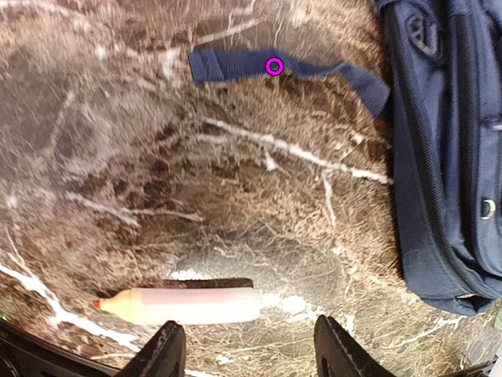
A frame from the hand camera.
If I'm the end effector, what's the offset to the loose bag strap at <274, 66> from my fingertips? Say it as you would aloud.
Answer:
Right: one centimetre; up: nine centimetres; forward: nine centimetres
